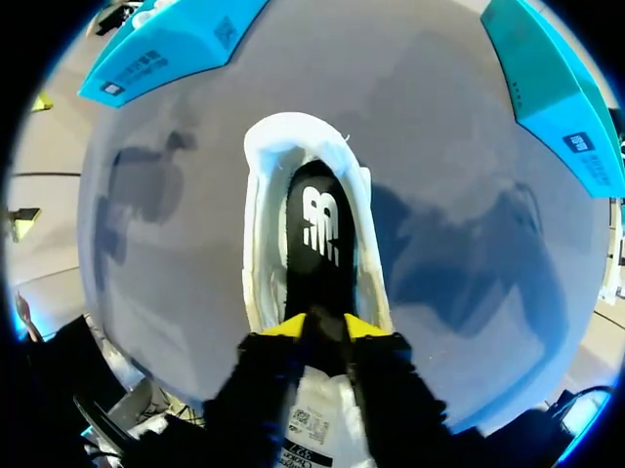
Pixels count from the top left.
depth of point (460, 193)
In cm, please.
roughly 17.9 centimetres

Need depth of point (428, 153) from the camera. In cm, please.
roughly 17.7 centimetres

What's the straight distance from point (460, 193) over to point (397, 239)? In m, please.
roughly 0.087 metres

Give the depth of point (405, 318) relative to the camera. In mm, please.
roughly 199 millimetres

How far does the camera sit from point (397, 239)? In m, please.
roughly 0.191 metres

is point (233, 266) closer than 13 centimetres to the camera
no

